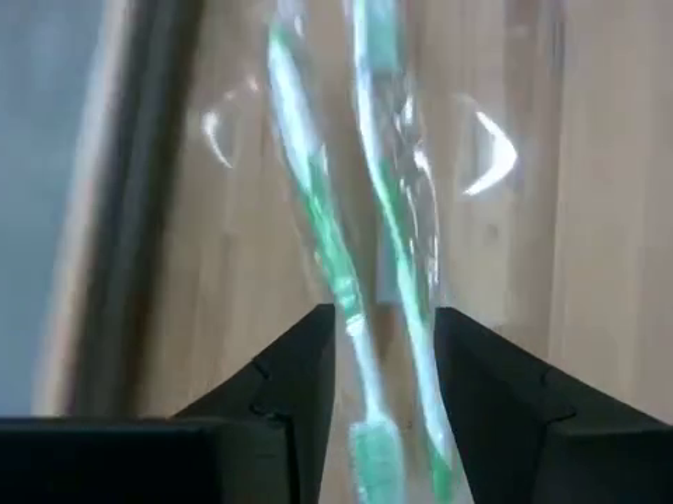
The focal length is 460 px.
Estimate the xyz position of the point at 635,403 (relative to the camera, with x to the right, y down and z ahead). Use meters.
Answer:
(0.108, 0.055, 0.159)

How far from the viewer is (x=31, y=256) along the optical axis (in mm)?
200

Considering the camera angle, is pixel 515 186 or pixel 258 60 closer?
pixel 515 186

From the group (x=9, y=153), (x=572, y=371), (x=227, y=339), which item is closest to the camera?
(x=572, y=371)

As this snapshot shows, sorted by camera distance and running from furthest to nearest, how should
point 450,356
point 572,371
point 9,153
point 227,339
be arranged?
point 9,153 > point 227,339 > point 572,371 > point 450,356

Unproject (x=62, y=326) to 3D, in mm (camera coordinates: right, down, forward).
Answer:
(-108, 30, 179)

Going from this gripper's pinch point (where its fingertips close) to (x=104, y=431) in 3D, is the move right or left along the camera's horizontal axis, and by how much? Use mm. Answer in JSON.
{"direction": "left", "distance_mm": 31}

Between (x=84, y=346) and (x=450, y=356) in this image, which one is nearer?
(x=450, y=356)

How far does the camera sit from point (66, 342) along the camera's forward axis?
175 millimetres

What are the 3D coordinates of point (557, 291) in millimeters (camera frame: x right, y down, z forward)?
(83, 15, 167)

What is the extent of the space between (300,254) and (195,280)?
0.045 m

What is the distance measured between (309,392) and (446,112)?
145 mm

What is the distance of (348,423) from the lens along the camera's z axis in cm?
17.3

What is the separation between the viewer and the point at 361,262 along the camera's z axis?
0.588 feet

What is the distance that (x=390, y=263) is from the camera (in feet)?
0.583

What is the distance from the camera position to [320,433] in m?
0.083

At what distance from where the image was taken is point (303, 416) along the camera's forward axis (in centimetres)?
6.5

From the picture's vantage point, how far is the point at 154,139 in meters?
0.187

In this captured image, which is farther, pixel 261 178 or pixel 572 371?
pixel 261 178

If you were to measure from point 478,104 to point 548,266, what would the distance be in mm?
70

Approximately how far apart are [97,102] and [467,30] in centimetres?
15.9

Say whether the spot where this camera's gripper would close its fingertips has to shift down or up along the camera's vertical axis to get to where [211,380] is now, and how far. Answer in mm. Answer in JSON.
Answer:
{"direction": "down", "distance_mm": 31}

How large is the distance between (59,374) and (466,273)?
160mm

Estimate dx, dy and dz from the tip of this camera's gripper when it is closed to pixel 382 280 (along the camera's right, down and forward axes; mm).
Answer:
(5, -9, 68)

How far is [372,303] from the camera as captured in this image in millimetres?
177

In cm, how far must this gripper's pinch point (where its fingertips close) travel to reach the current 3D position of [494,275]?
7.9

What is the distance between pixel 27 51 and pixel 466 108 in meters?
0.202
